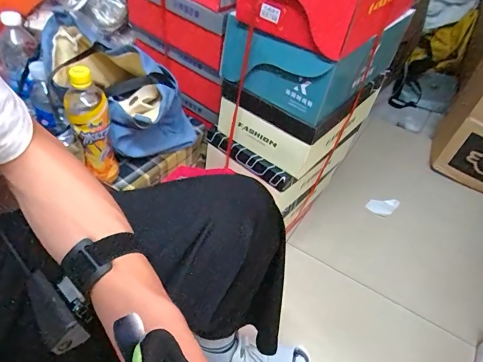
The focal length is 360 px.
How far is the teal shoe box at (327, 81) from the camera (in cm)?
68.2
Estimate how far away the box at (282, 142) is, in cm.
75.4
